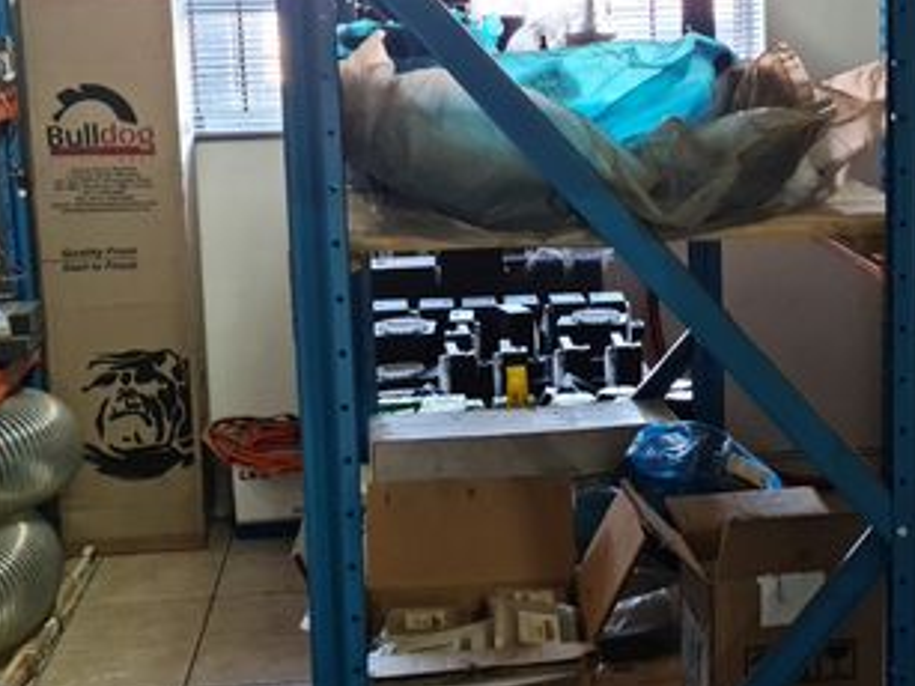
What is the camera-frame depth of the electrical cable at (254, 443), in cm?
483.5
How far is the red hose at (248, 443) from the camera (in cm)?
483.5
